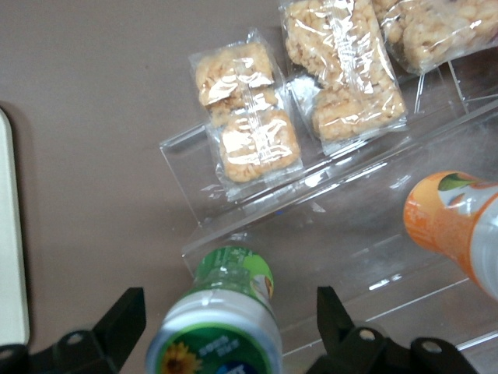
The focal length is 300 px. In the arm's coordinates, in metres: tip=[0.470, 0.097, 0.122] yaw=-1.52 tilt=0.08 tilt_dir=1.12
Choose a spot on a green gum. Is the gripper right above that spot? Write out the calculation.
Green gum: pixel (231, 274)
Where the gripper would land: (233, 290)
Gap right in the picture: about -0.001 m
Gap up in the picture: about 0.009 m
Picture right, in the arm's axes = (cos(yaw), sin(yaw)) = (cos(-1.52), sin(-1.52)) = (0.051, -0.999)
Picture up, in the arm's axes = (-sin(yaw), cos(yaw)) = (0.999, 0.051)
Move = gap right * picture right + gap up * picture up = -0.001 * (0.051, -0.999) + 0.009 * (0.999, 0.051) = (0.009, 0.001) m
Target = tip + move = (0.470, 0.097) + (0.009, 0.001) = (0.479, 0.098) m
Distance to move = sqrt(0.009^2 + 0.001^2) = 0.009 m
Lined up (within 0.02 m)? 0.009 < 0.02, so yes
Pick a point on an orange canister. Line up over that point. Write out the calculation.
Orange canister: pixel (455, 226)
Where the gripper would land: (233, 290)
Gap right in the picture: about 0.102 m
Gap up in the picture: about 0.035 m
Picture right, in the arm's axes = (cos(yaw), sin(yaw)) = (cos(-1.52), sin(-1.52)) = (0.051, -0.999)
Picture up, in the arm's axes = (-sin(yaw), cos(yaw)) = (0.999, 0.051)
Move = gap right * picture right + gap up * picture up = 0.102 * (0.051, -0.999) + 0.035 * (0.999, 0.051) = (0.040, -0.100) m
Target = tip + move = (0.470, 0.097) + (0.040, -0.100) = (0.510, -0.003) m
Distance to move = sqrt(0.040^2 + (-0.100)^2) = 0.108 m
Lined up already (within 0.02 m)? 0.108 >= 0.02, so no
